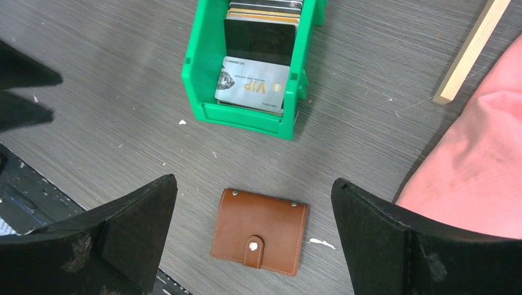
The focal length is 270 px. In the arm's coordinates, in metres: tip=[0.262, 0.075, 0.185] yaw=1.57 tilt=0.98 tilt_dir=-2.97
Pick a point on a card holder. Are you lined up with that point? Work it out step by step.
Card holder: at (261, 220)
Going straight down, the gripper lands at: (291, 177)
Error right in the image ≈ -0.033 m
Error up in the image ≈ -0.049 m
Image right, in the arm's axes = (cos(yaw), sin(yaw)) = (cos(1.57), sin(1.57)) = (0.001, 1.000)
Image up, in the arm's axes = (-sin(yaw), cos(yaw)) = (-1.000, 0.001)
Move = error right × image right + error up × image up = -0.033 × (0.001, 1.000) + (-0.049) × (-1.000, 0.001) = (0.049, -0.033) m
Goal = tip + move = (0.262, 0.075) + (0.049, -0.033) = (0.311, 0.042) m
Distance to move = √(0.049² + (-0.033)²) = 0.059 m
Lined up (within 0.02 m)? 0.059 ≥ 0.02, so no
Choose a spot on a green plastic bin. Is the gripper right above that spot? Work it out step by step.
Green plastic bin: at (207, 48)
Going straight down, the gripper lands at: (291, 177)
Error right in the image ≈ -0.081 m
Error up in the image ≈ 0.141 m
Image right, in the arm's axes = (cos(yaw), sin(yaw)) = (cos(1.57), sin(1.57)) = (0.001, 1.000)
Image up, in the arm's axes = (-sin(yaw), cos(yaw)) = (-1.000, 0.001)
Move = error right × image right + error up × image up = -0.081 × (0.001, 1.000) + 0.141 × (-1.000, 0.001) = (-0.141, -0.081) m
Goal = tip + move = (0.262, 0.075) + (-0.141, -0.081) = (0.121, -0.006) m
Distance to move = √((-0.141)² + (-0.081)²) = 0.163 m
Lined up (within 0.02 m)? 0.163 ≥ 0.02, so no
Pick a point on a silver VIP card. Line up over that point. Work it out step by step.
Silver VIP card: at (250, 87)
Going straight down, the gripper lands at: (291, 177)
Error right in the image ≈ -0.044 m
Error up in the image ≈ 0.107 m
Image right, in the arm's axes = (cos(yaw), sin(yaw)) = (cos(1.57), sin(1.57)) = (0.001, 1.000)
Image up, in the arm's axes = (-sin(yaw), cos(yaw)) = (-1.000, 0.001)
Move = error right × image right + error up × image up = -0.044 × (0.001, 1.000) + 0.107 × (-1.000, 0.001) = (-0.107, -0.044) m
Goal = tip + move = (0.262, 0.075) + (-0.107, -0.044) = (0.155, 0.031) m
Distance to move = √((-0.107)² + (-0.044)²) = 0.116 m
Lined up already (within 0.02 m)? 0.116 ≥ 0.02, so no
